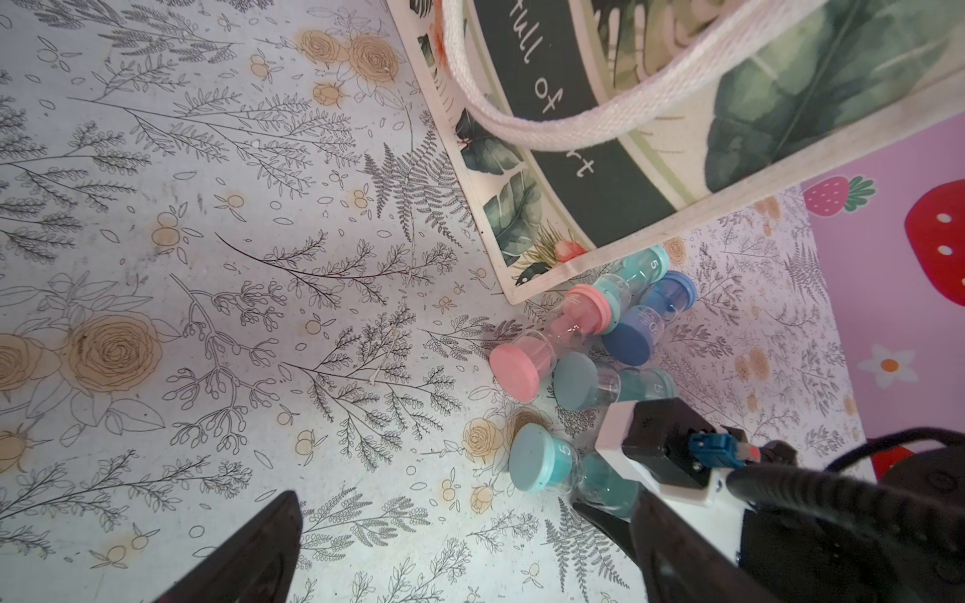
> For someone behind the camera facing the same way, is the bag handle near (x=762, y=19) on their left-hand side?
No.
> In a 1x2 grid whose cells are indexed by increasing x, which cell contains the canvas bag near (x=739, y=95), column 0 or column 1?
Column 1.
> For a grab at the centre of this view, which way would the grab be too far relative to the bag handle near (x=762, y=19), right or left?
Left.
